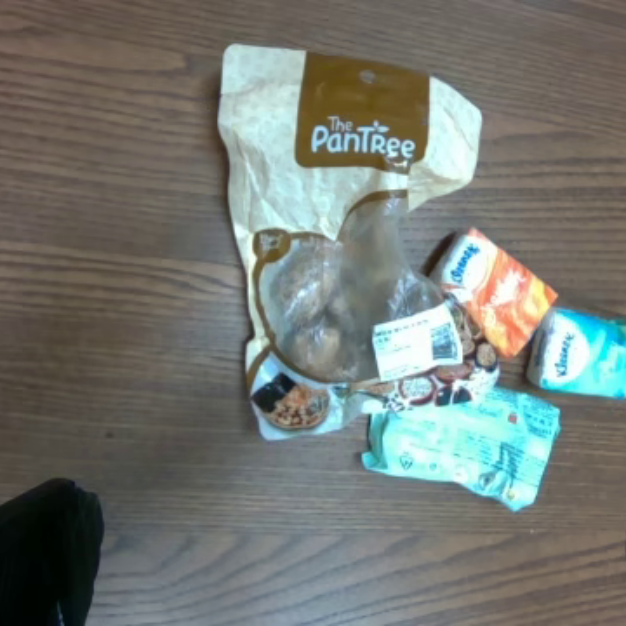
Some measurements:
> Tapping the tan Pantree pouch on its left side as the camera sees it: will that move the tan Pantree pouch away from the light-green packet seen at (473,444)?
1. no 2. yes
1. no
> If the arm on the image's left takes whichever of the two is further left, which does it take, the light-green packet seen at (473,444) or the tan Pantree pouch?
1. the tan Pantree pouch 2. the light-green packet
1. the tan Pantree pouch
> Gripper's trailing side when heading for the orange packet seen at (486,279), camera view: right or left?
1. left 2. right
1. left
